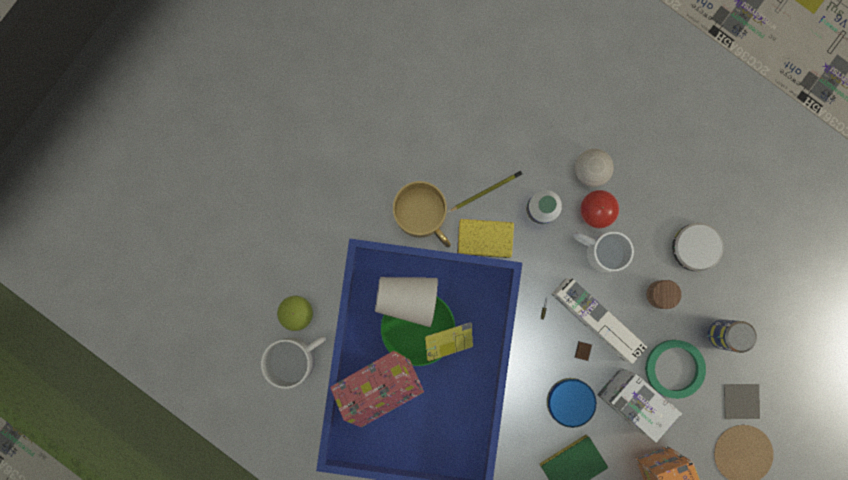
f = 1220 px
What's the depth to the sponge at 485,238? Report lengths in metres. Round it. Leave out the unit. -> 2.1
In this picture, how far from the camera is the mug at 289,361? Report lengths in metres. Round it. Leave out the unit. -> 2.2
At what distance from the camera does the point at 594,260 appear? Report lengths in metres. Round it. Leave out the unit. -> 2.1
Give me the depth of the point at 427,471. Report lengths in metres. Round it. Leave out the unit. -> 2.1
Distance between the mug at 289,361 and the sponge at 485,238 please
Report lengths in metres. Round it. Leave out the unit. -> 0.4
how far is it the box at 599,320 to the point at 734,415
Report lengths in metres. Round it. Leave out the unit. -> 0.3
